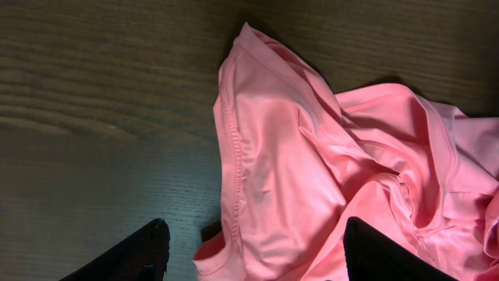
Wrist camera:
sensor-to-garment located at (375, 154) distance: 249 millimetres
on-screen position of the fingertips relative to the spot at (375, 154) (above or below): below
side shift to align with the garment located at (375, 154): right: 123 millimetres
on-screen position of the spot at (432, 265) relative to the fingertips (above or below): below
